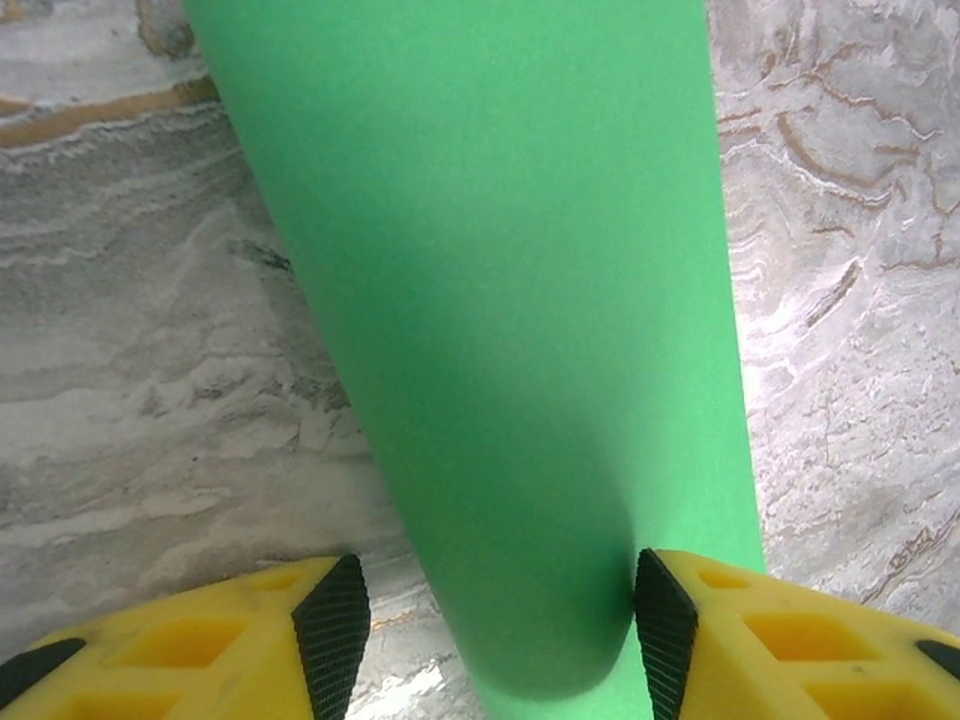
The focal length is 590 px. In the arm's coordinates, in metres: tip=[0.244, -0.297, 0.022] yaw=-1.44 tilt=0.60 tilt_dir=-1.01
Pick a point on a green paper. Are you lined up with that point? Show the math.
Green paper: at (488, 173)
Where the gripper would land, going straight down: (492, 579)
Offset right in the image ≈ -0.002 m
Offset up in the image ≈ 0.062 m
Image right, in the arm's axes = (cos(yaw), sin(yaw)) = (cos(-1.44), sin(-1.44)) = (0.130, -0.991)
Image up, in the arm's axes = (-sin(yaw), cos(yaw)) = (0.991, 0.130)
Move = offset right × image right + offset up × image up = -0.002 × (0.130, -0.991) + 0.062 × (0.991, 0.130) = (0.061, 0.010) m
New position = tip + move = (0.244, -0.297) + (0.061, 0.010) = (0.305, -0.287) m
Distance to move = √(0.061² + 0.010²) = 0.062 m
Lined up (within 0.02 m)? 0.062 ≥ 0.02, so no
